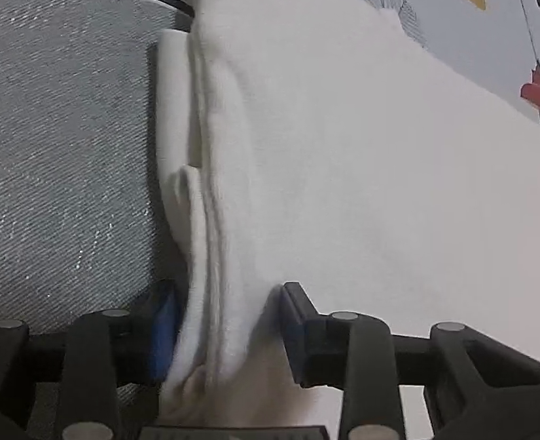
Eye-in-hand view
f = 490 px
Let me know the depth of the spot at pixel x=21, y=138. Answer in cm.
14.7 cm.
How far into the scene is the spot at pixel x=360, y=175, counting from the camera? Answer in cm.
19.1 cm.
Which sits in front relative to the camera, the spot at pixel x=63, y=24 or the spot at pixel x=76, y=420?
The spot at pixel x=76, y=420.
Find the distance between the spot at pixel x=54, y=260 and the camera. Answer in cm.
14.6 cm.
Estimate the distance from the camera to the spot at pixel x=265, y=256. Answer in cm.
16.1 cm.
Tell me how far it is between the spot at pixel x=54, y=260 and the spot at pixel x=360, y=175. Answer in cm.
11.9 cm.
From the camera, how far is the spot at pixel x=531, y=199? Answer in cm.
25.6 cm.
